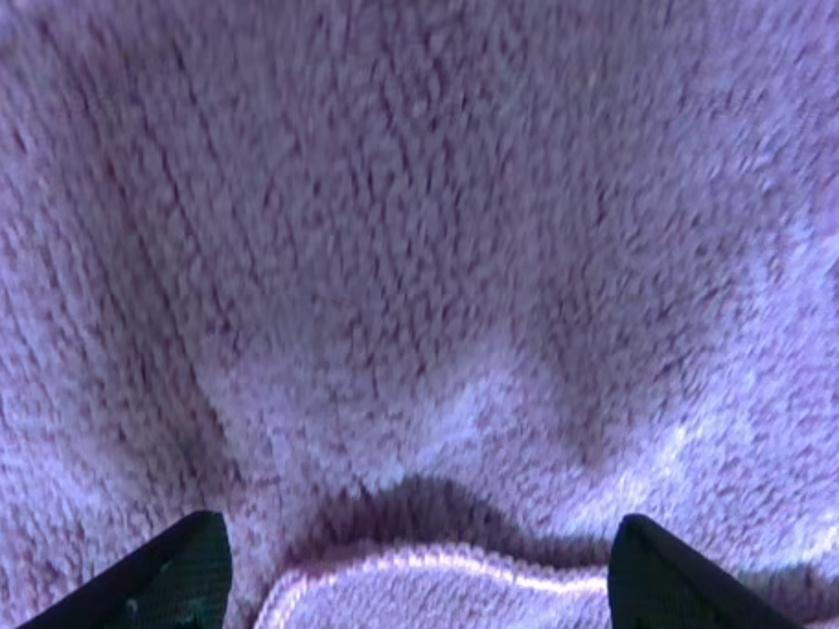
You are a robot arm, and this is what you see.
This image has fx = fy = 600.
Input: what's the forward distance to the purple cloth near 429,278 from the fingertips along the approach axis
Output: 24 millimeters
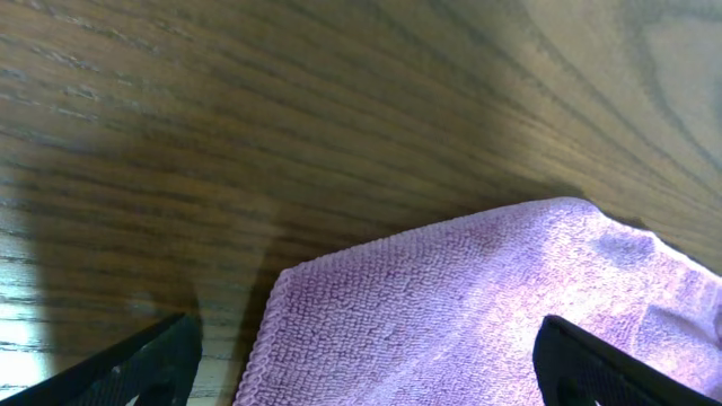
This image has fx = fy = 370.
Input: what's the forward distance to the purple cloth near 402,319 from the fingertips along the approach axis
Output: 14 millimeters
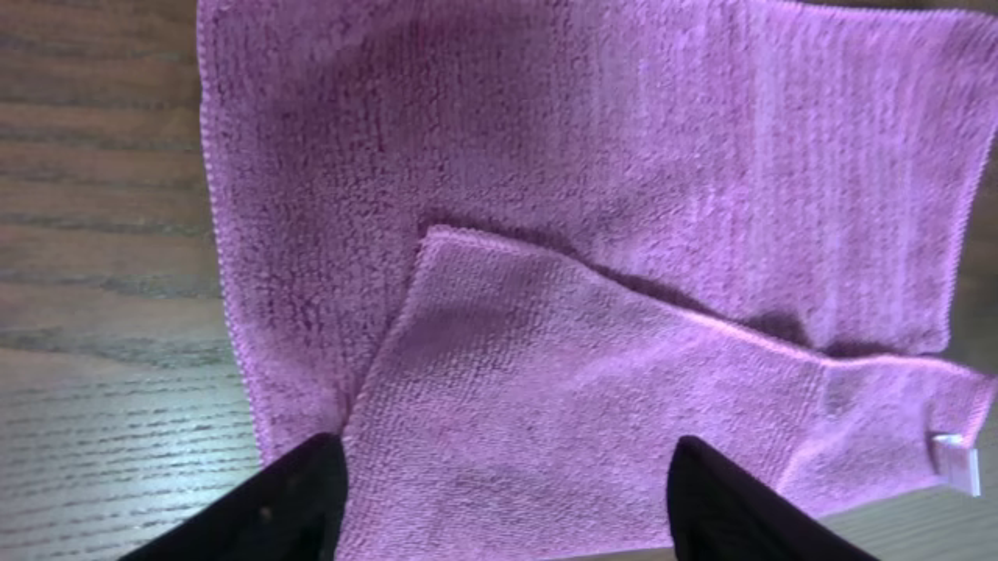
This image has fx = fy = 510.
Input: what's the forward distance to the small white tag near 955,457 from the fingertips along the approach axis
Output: 134 millimeters
